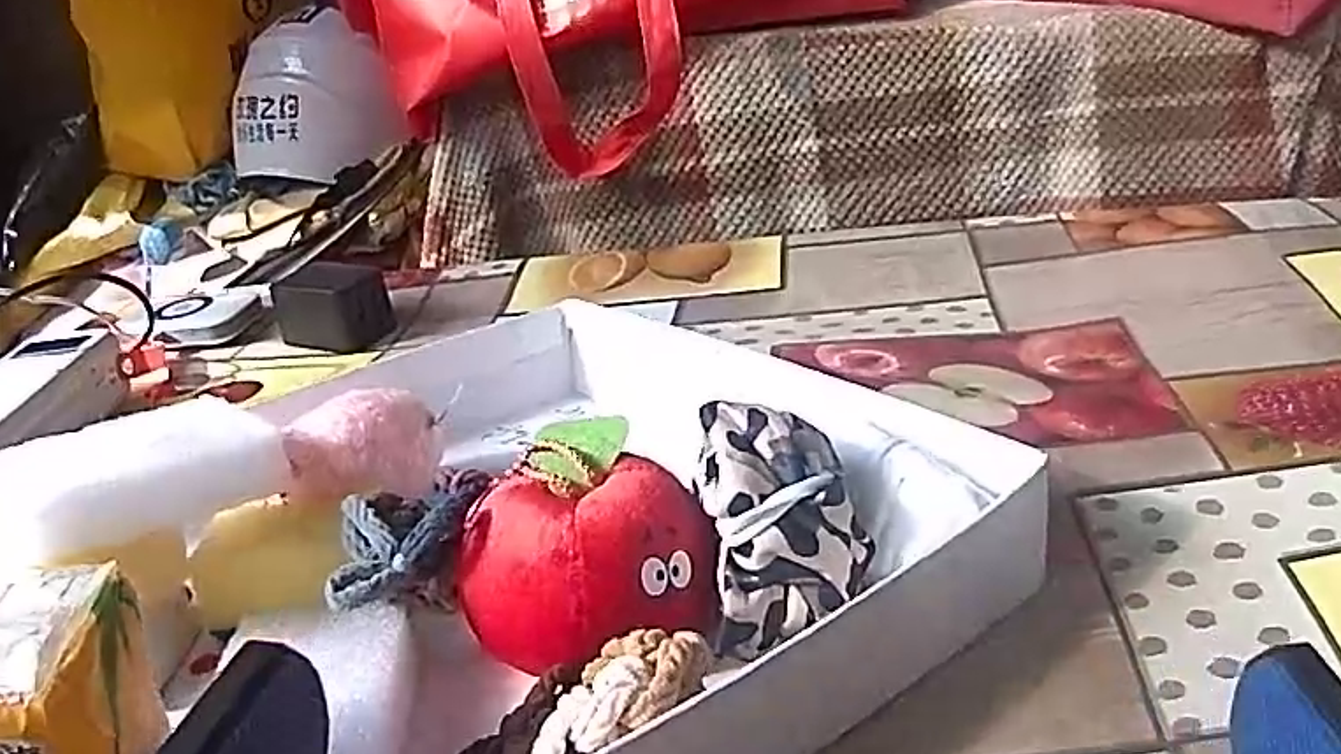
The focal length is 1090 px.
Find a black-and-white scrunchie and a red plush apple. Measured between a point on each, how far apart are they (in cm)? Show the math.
Black-and-white scrunchie: at (775, 496), depth ≈ 26.2 cm
Red plush apple: at (591, 543), depth ≈ 26.1 cm
Gap across the image ≈ 4.7 cm
Depth gap = 26.2 - 26.1 = 0.1 cm
Straight-line distance = sqrt(gap across the image^2 + depth gap^2) = sqrt(4.7^2 + 0.1^2) = 4.7 cm
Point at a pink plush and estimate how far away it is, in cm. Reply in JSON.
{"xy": [366, 442], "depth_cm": 33.0}
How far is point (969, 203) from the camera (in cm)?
74.7
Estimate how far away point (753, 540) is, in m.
0.263
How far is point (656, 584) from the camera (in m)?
0.266
